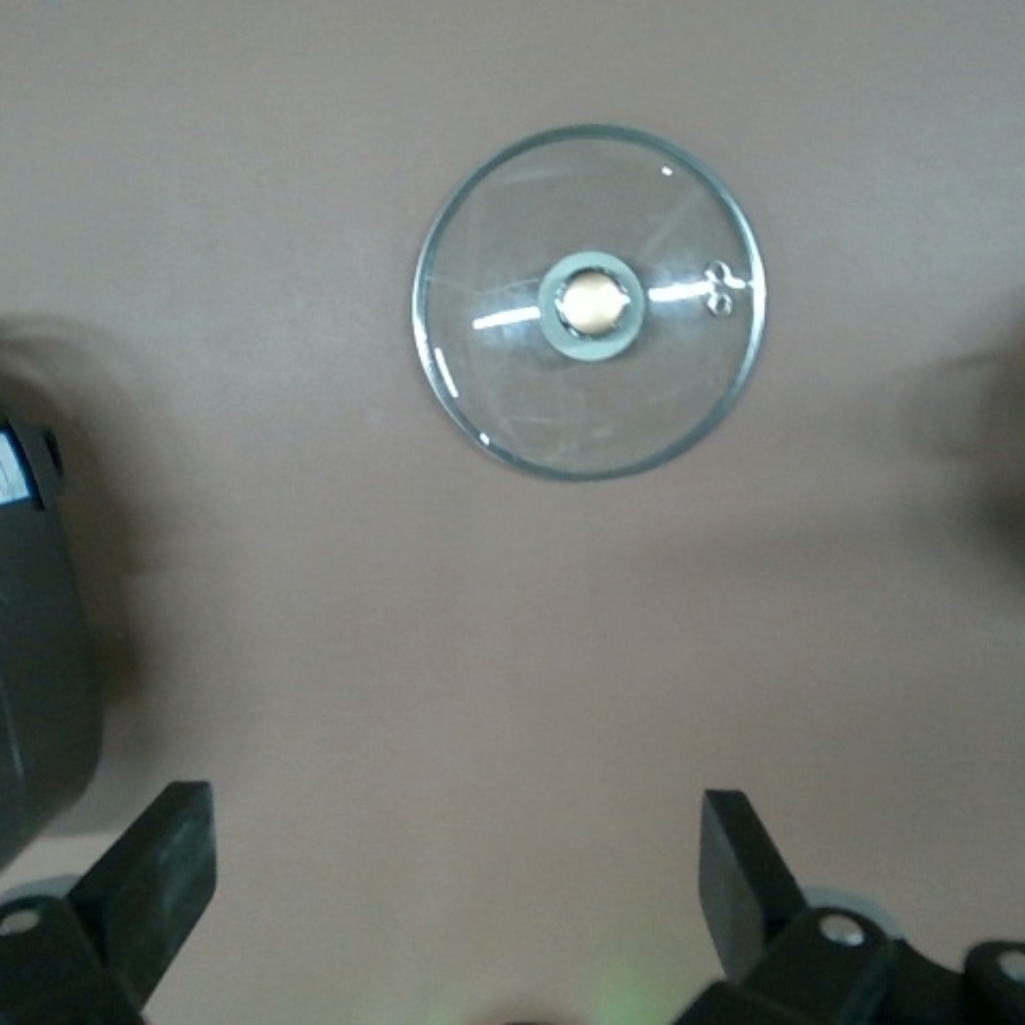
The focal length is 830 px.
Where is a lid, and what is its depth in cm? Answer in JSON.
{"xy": [592, 278], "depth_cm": 52.5}
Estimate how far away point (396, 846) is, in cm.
66.9
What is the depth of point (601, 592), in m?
0.62
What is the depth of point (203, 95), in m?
0.56
